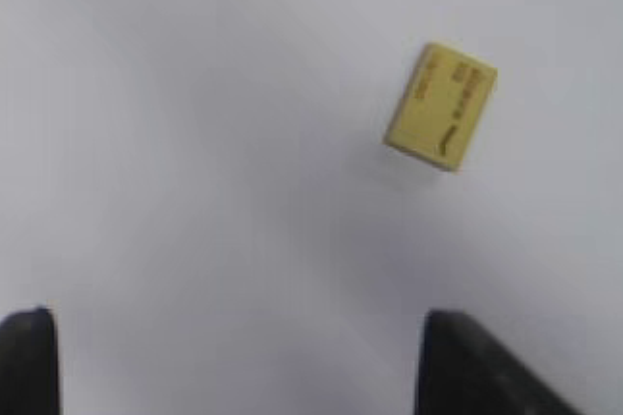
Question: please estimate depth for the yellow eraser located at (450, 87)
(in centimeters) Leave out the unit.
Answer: 27.2

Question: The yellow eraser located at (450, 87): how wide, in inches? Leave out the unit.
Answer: 0.8

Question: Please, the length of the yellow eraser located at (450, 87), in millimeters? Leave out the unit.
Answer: 32

